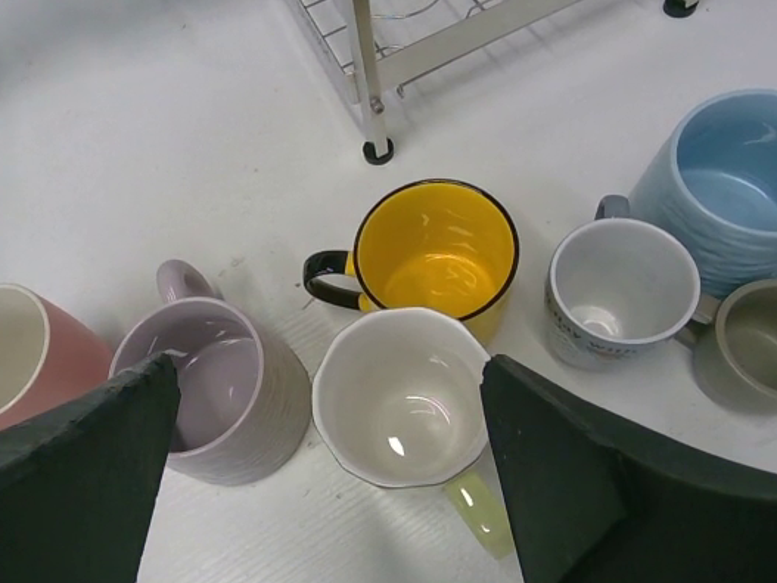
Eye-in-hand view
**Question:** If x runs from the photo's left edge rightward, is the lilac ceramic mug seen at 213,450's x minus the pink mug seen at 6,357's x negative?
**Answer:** no

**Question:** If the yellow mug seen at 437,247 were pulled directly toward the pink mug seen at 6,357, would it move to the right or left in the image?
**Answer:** left

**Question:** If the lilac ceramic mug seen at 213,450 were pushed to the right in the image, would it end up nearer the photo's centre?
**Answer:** yes

